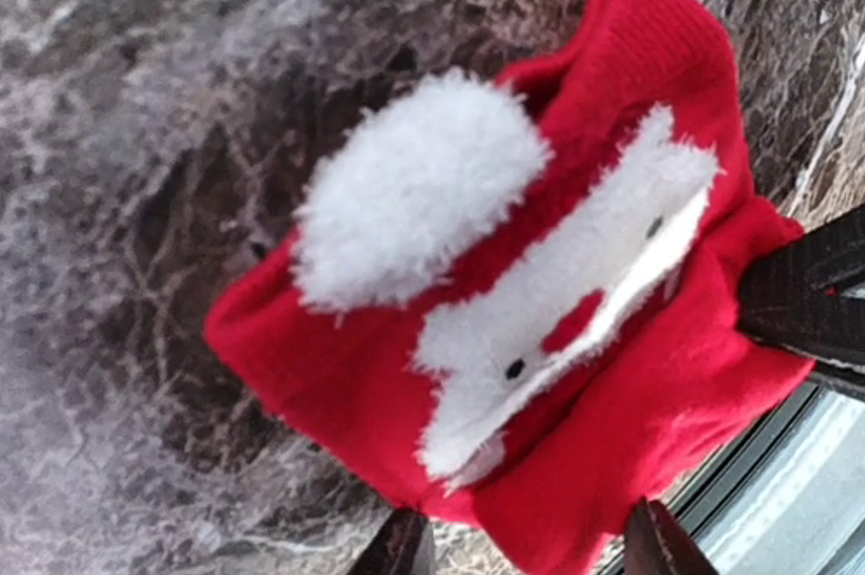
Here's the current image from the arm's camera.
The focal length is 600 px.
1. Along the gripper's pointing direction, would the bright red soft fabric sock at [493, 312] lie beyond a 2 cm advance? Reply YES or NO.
NO
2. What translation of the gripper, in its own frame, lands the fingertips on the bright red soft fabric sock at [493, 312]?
left: 0.5 cm, then up: 3.7 cm, then forward: 1.0 cm
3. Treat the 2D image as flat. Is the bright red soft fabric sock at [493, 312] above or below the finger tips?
above
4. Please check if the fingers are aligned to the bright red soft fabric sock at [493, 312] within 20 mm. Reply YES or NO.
NO
